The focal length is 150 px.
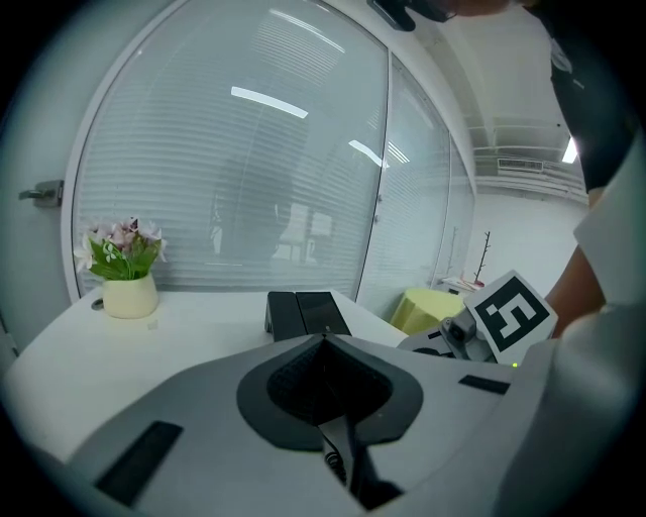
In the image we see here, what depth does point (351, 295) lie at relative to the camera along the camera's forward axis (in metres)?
0.706

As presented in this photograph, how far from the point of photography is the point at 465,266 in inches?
91.19

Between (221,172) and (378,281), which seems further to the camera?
(378,281)

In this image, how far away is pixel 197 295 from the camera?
335 mm

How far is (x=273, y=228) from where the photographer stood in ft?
1.480

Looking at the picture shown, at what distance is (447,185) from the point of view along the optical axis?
108.9cm

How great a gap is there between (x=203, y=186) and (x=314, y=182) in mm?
336

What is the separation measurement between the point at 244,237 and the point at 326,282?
347 mm

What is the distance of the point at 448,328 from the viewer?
127 millimetres

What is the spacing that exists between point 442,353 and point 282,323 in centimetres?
20.0

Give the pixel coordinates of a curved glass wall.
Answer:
(252, 171)

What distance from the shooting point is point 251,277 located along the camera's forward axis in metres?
0.449

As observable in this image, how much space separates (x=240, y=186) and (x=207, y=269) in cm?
25.2

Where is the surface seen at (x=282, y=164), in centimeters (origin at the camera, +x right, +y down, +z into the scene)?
(-12.4, -29.3, 41.3)

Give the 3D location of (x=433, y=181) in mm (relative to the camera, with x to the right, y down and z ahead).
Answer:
(820, -585, 915)

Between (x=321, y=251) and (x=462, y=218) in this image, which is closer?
(x=321, y=251)

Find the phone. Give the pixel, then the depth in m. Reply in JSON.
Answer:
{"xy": [303, 312], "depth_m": 0.228}

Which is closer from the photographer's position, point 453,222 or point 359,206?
point 359,206

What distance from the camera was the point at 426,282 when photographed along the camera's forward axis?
1.197 metres
